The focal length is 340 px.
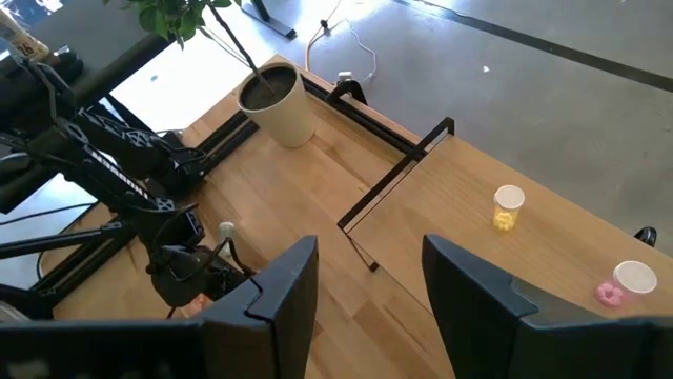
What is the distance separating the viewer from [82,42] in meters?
1.002

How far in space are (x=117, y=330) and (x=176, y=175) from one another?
78.1cm

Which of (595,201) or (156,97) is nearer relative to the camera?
(595,201)

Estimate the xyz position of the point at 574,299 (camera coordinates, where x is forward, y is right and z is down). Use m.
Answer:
(0.332, 0.227, 0.107)

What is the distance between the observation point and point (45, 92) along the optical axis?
1.359 ft

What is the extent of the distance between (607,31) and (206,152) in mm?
2031

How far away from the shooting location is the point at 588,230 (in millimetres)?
360

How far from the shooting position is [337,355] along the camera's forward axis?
509 millimetres

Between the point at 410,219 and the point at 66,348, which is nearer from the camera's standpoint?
the point at 66,348

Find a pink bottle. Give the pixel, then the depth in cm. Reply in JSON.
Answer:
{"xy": [630, 282], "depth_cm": 27.4}

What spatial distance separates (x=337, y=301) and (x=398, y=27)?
6.959ft

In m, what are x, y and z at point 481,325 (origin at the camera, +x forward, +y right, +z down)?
(0.072, 0.029, 0.029)

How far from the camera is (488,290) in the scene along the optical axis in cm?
6.9

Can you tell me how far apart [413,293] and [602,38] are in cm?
200.8

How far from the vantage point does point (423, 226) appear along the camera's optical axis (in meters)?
0.417

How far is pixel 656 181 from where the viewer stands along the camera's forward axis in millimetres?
1293

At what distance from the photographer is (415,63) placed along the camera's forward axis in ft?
6.579

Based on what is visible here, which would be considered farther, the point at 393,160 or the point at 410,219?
the point at 393,160
